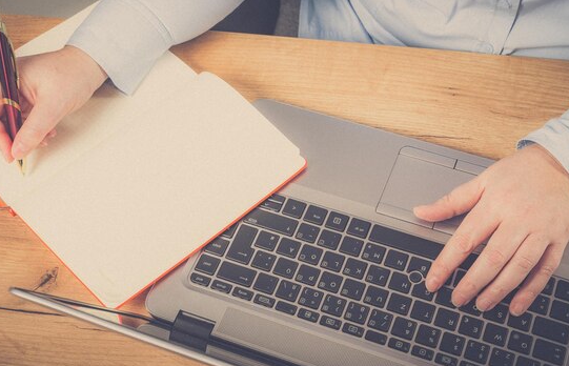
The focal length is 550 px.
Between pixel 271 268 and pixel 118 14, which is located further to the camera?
pixel 118 14

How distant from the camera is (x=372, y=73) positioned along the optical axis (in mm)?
663

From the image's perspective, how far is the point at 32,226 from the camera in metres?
0.53

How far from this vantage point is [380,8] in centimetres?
80

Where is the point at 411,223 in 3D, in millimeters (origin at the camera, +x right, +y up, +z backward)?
(125, -40, -542)

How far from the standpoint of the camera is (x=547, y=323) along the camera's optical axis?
0.48 meters

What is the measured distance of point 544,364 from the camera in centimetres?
46

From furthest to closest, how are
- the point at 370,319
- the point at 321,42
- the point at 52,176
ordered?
the point at 321,42 > the point at 52,176 > the point at 370,319

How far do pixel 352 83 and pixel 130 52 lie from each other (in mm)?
262

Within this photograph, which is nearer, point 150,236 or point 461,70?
point 150,236

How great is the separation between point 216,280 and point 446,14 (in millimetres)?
478

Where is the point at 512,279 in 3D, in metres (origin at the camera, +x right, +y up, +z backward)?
(0.20, -0.09, -0.49)

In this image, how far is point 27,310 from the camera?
0.53m

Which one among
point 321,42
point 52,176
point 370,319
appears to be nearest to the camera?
point 370,319

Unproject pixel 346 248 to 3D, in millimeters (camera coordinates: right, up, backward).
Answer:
(59, -62, -524)

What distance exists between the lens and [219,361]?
40 cm

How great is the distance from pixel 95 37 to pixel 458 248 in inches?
18.3

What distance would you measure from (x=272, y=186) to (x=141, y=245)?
0.46ft

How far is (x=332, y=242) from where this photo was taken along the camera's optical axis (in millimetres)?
529

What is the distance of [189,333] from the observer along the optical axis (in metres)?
0.50

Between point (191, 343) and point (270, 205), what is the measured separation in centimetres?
15

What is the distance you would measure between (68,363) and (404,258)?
1.06ft
